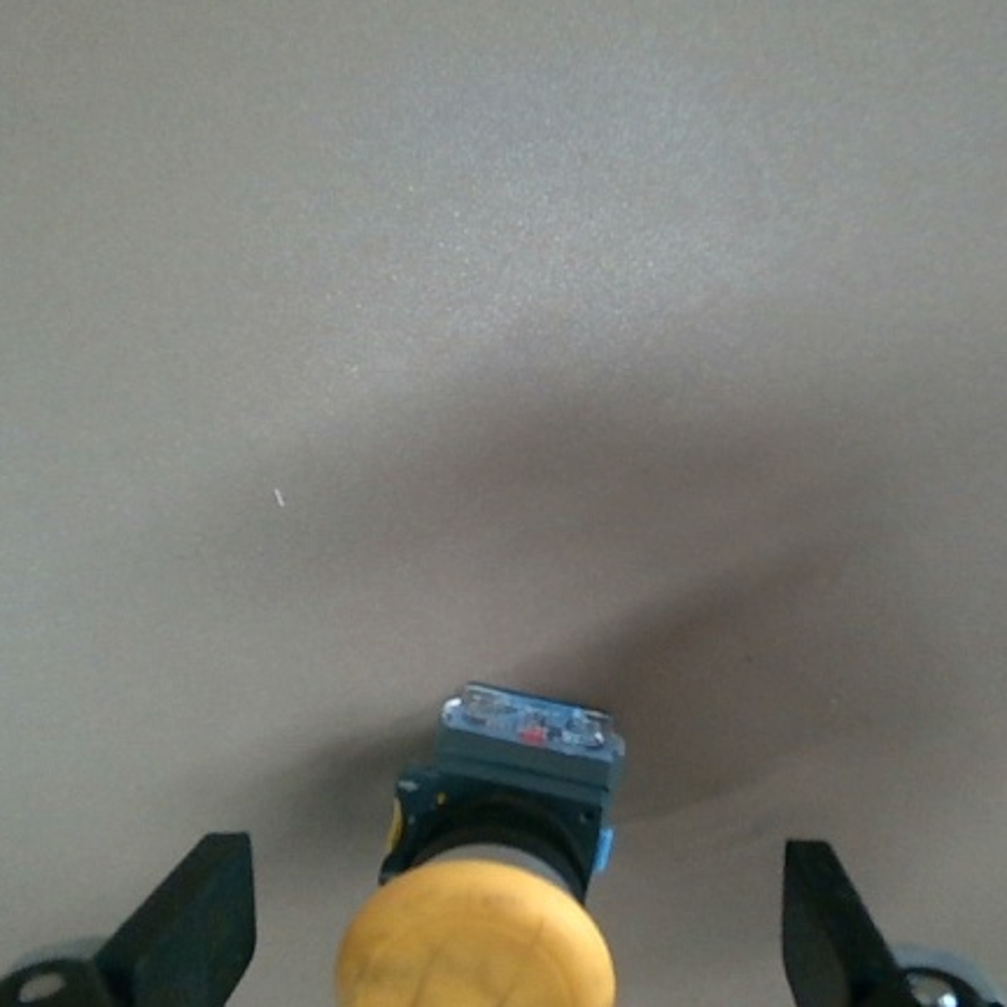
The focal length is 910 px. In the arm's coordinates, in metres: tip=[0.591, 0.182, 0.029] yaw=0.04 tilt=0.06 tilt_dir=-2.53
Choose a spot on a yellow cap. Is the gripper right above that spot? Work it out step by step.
Yellow cap: at (474, 968)
Spot straight below the gripper: (526, 863)
Offset right in the picture: about -0.003 m
Offset up in the picture: about 0.008 m (measured in the arm's xy plane; from this camera angle, the point appears below the landing spot)
Picture right, in the arm's axes = (cos(yaw), sin(yaw)) = (cos(0.04), sin(0.04)) = (0.999, 0.040)
Picture up, in the arm's axes = (-sin(yaw), cos(yaw)) = (-0.040, 0.999)
Move = offset right * picture right + offset up * picture up = -0.003 * (0.999, 0.040) + 0.008 * (-0.040, 0.999) = (-0.003, 0.008) m
Target = tip + move = (0.591, 0.182) + (-0.003, 0.008) = (0.588, 0.190) m
Distance to move = sqrt((-0.003)^2 + 0.008^2) = 0.009 m
Lined up (within 0.02 m)? 0.009 < 0.02, so yes
